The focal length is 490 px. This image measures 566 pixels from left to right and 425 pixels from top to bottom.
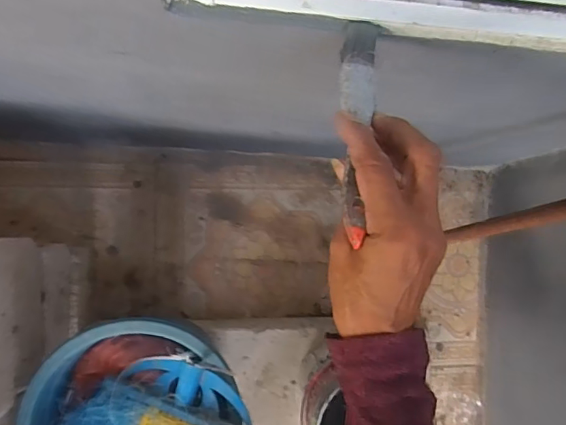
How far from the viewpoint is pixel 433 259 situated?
11.50 inches

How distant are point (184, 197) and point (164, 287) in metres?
0.174

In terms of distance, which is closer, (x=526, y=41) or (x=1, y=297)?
(x=526, y=41)

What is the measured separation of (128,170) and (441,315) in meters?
0.688

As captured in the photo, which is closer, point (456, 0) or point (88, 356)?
point (456, 0)

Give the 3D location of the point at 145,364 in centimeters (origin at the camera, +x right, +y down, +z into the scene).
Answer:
(-16.9, 18.7, 61.1)

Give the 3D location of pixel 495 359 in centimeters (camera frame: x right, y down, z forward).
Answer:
(40.9, 28.2, 91.9)

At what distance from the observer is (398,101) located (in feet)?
1.721

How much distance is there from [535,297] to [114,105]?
72.6 centimetres

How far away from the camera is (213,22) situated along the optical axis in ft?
1.199

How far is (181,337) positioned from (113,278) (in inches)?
15.09

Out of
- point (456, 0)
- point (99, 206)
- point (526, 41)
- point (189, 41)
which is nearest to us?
point (456, 0)

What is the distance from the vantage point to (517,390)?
2.801ft

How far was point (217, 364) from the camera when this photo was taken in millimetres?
592

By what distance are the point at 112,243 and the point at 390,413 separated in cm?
74.7

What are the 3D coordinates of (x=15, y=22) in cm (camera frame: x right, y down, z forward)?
(-20.2, -14.4, 37.7)

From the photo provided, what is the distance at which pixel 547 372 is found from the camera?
2.564 feet

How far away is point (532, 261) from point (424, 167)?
0.644 m

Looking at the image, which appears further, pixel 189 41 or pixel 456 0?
pixel 189 41

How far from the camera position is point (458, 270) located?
1.020 metres

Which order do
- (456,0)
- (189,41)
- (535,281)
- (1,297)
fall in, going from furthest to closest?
1. (535,281)
2. (1,297)
3. (189,41)
4. (456,0)

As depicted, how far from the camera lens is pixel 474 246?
3.310ft

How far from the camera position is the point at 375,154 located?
0.946 ft
